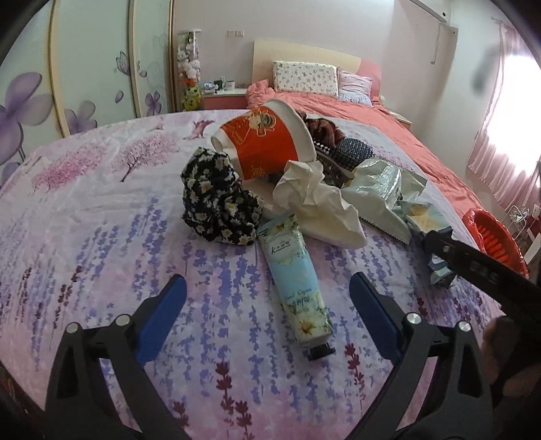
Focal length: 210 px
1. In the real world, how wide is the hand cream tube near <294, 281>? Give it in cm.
2.8cm
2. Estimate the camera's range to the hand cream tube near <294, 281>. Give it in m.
0.134m
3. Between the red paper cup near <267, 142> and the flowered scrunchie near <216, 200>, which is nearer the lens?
the flowered scrunchie
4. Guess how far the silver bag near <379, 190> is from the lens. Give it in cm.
20.2cm
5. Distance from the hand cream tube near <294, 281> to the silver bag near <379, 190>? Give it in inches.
5.6in
